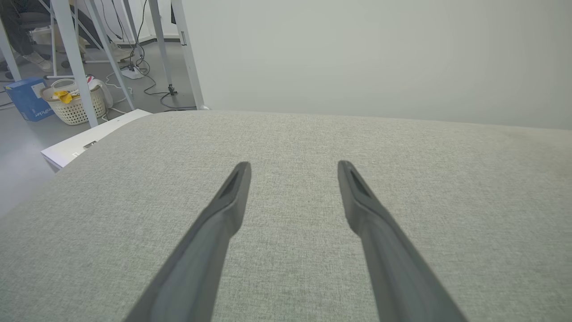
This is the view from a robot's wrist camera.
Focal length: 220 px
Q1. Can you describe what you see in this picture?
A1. Two grey gripper fingers reach over an empty, grey fabric-like surface with a pale wall or panel behind it, and a basket, a blue box and cables are on the floor at the upper left.

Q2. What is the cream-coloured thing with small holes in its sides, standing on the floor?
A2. A basket

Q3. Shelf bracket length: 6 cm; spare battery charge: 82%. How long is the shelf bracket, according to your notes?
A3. 6 cm

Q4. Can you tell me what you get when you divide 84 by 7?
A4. 84 divided by 7 is 12.

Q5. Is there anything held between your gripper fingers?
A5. No, there is nothing between the gripper fingers.

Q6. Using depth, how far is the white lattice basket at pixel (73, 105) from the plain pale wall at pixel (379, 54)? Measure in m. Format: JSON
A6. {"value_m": 1.233}

